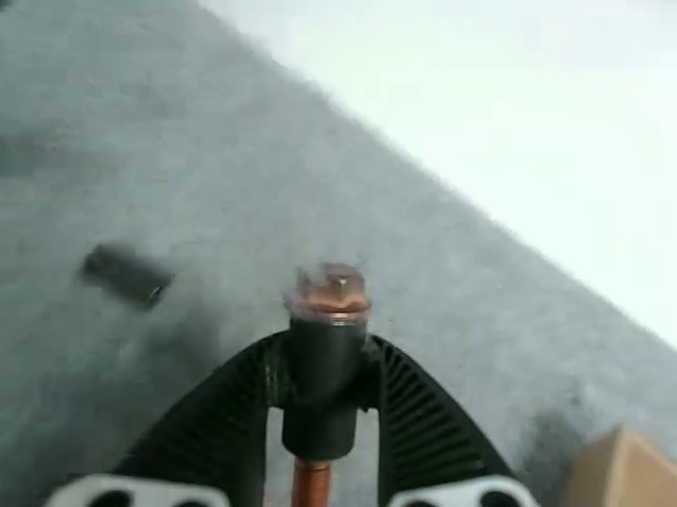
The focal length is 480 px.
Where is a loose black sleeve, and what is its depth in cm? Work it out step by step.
Pixel: (125, 275)
Edge pixels: (89, 253), (163, 292)
Span in the image = sqrt((163 - 89)^2 + (292 - 253)^2) = 84 px
Real span: about 3.6 cm
Distance = focal length * real span / span in the image = 480 * 3.6 / 84 = 20.6 cm
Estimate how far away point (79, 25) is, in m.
0.361
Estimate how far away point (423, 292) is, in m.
0.316
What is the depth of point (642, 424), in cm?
31.6
